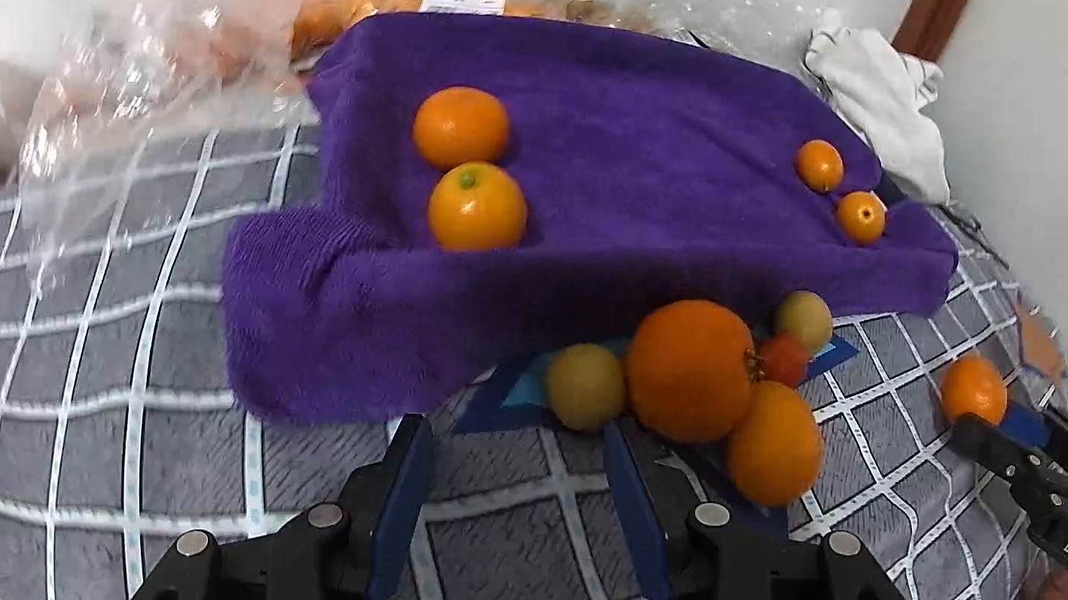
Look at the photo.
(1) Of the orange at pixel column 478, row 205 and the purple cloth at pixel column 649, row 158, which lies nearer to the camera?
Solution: The orange, I think.
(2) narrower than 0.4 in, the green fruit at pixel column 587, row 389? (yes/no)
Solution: No
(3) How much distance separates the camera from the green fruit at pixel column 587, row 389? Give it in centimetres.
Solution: Close to 12.5 cm.
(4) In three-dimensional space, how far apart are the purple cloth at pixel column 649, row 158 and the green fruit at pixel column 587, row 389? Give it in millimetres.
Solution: About 149 mm apart.
